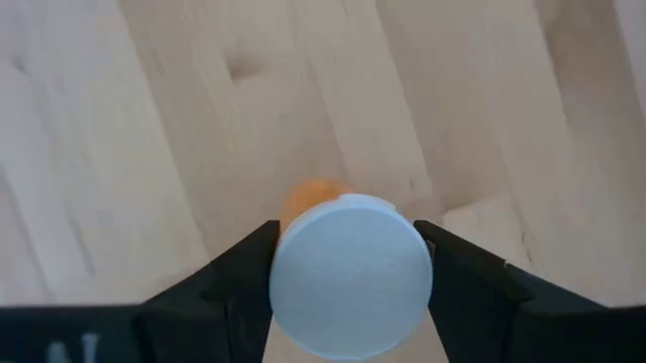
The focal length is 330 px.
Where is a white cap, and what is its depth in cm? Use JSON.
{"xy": [350, 280], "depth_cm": 8.4}
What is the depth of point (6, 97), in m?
0.187
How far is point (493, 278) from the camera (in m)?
0.067
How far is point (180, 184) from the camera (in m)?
0.191
